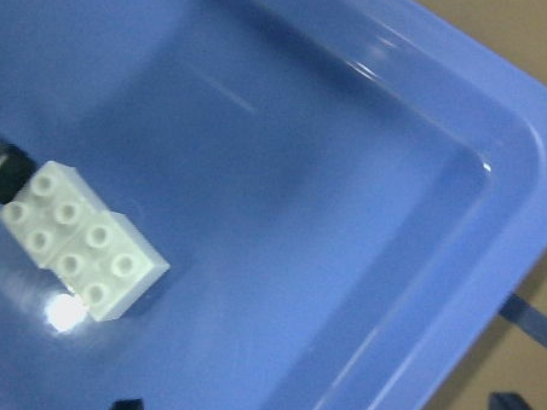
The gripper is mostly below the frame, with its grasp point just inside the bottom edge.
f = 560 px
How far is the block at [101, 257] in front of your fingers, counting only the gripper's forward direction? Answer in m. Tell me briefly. The block at [101, 257]: 0.066 m.
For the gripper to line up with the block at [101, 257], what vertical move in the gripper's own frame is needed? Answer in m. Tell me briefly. Target offset 0.030 m up.
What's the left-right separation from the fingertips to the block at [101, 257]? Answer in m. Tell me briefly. Probably 0.079 m to the left.
